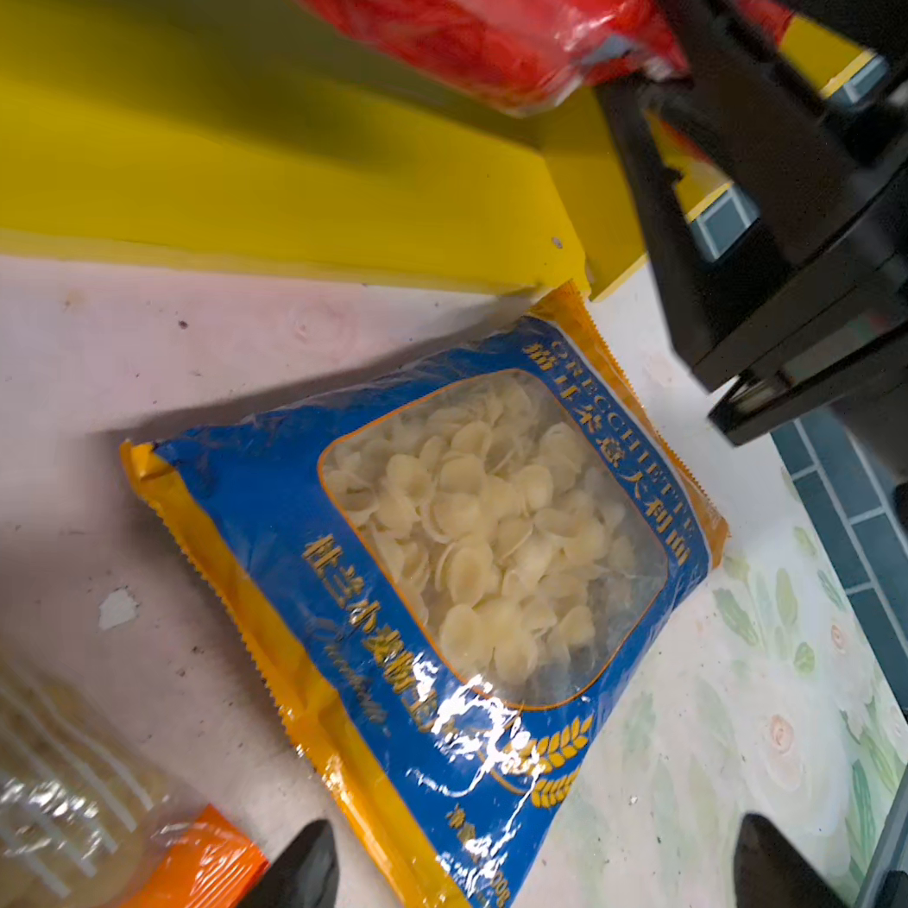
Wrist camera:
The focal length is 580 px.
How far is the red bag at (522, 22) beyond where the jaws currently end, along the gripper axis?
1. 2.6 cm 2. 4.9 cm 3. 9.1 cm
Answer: 3.
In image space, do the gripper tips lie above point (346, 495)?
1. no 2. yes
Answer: 1.
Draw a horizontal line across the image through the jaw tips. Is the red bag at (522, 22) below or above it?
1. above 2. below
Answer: 1.
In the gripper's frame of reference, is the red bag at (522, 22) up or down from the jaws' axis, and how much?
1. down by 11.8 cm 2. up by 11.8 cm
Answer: 2.
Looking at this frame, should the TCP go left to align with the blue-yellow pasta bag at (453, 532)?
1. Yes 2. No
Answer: 1.
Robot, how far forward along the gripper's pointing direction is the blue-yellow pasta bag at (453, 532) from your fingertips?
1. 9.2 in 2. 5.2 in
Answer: 2.
